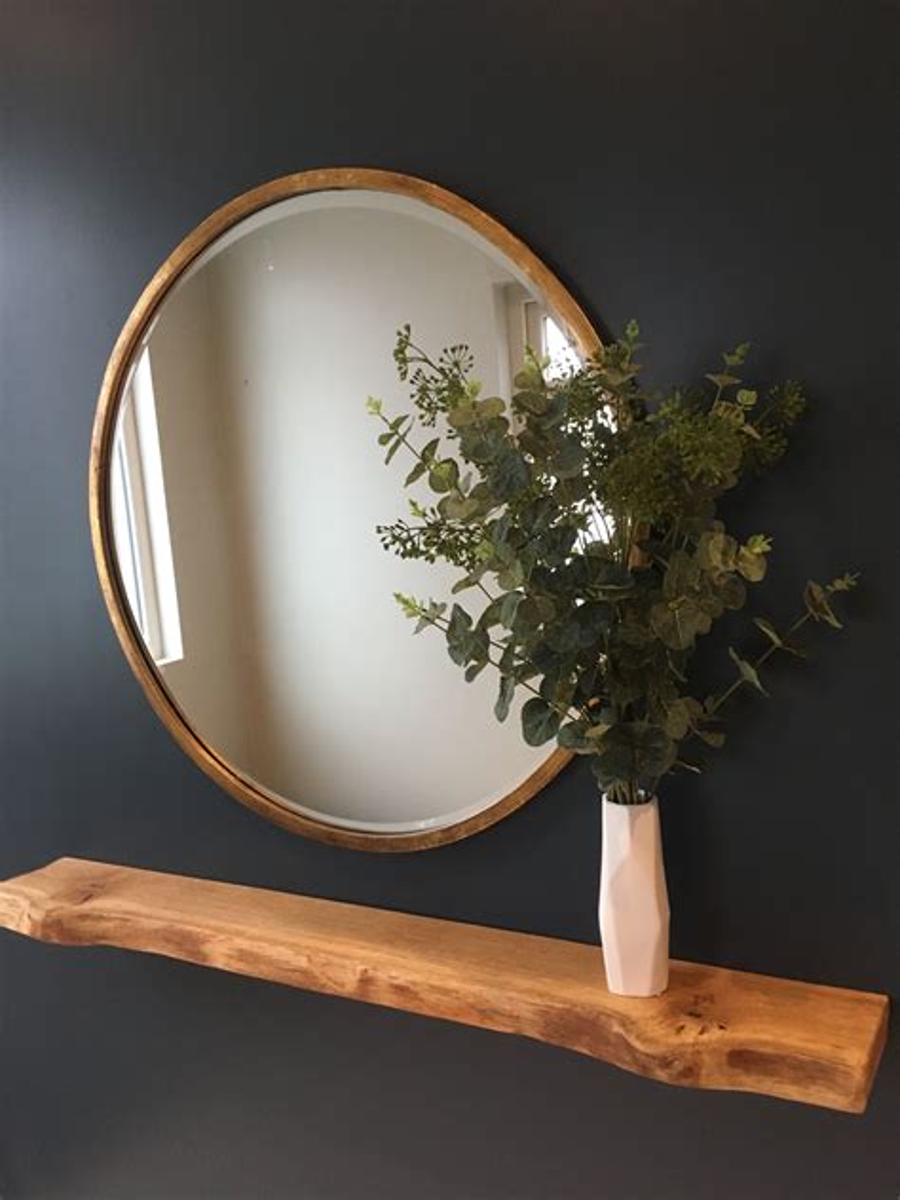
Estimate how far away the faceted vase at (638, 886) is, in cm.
122.3
